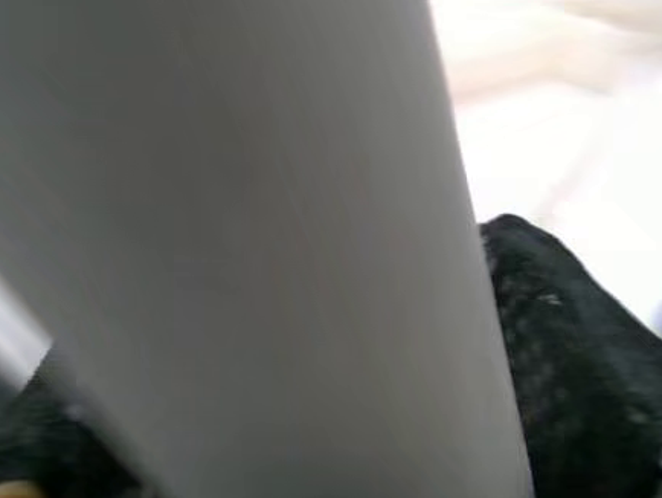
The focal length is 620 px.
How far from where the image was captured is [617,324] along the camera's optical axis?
0.067 meters

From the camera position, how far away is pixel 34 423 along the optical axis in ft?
0.207

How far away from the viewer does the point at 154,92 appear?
49mm

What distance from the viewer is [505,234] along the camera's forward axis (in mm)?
82

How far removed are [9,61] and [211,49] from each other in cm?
1.7

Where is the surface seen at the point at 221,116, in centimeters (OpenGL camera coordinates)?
(-0.9, 1.1, -4.9)

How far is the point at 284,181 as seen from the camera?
0.052 metres

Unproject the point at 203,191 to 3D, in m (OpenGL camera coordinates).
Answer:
(-0.011, 0.005, -0.051)

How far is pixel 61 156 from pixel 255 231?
18 millimetres

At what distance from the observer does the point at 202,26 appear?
4.7 centimetres

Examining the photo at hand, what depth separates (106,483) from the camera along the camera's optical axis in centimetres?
6.4

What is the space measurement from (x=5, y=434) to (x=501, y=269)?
5.8 cm

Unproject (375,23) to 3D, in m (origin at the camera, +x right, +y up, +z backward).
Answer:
(0.004, 0.019, -0.053)

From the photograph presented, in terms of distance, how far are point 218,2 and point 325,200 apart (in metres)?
0.018

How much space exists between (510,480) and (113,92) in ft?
0.172

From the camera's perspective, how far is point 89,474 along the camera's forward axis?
0.206ft

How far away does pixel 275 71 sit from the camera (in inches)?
1.94
